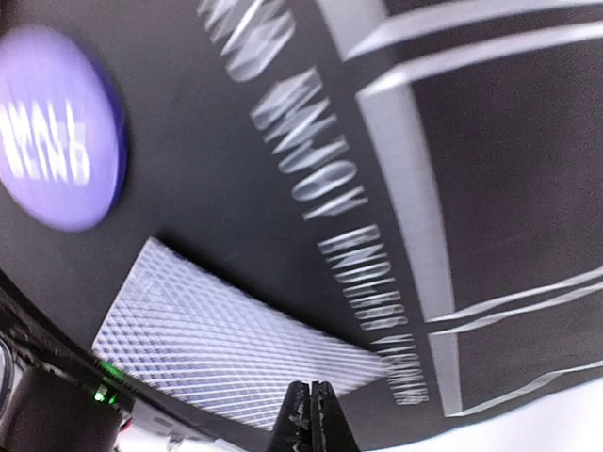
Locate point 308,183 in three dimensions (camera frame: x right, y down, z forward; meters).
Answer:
(0.000, -0.008, 0.065)

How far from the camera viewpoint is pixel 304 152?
61 millimetres

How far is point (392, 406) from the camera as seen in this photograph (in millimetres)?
128

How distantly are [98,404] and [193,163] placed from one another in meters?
0.144

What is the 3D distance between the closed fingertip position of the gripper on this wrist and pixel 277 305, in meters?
0.034

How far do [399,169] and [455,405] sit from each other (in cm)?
13.6

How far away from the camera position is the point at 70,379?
0.376ft

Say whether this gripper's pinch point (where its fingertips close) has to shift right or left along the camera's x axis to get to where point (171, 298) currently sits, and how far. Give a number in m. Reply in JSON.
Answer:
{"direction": "left", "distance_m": 0.038}

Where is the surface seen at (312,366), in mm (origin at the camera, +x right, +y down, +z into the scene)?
(2, 49, 101)

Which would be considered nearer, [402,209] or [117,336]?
[402,209]

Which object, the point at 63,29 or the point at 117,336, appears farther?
the point at 117,336

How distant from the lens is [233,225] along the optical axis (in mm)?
70

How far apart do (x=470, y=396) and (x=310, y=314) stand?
105 mm

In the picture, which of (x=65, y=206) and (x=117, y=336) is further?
(x=117, y=336)

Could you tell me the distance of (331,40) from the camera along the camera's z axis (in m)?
0.048

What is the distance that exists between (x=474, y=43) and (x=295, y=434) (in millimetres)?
89

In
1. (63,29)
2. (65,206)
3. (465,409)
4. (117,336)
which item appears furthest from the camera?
(465,409)

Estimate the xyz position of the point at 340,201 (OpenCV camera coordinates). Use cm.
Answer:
(0.7, -0.5, 6.8)

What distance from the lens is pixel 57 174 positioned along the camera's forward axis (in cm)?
6.1

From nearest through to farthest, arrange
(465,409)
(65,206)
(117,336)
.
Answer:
(65,206), (117,336), (465,409)

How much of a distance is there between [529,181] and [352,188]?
4.2 cm

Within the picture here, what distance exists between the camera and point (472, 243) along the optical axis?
73 mm

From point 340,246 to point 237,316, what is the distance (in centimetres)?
3.6

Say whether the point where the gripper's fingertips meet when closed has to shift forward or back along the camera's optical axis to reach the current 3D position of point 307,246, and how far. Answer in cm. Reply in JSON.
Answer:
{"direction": "back", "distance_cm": 1.7}

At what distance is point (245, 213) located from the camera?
68mm

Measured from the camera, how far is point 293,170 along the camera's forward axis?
6.4cm

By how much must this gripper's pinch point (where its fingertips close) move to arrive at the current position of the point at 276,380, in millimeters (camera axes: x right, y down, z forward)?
(-12, 0, 10)
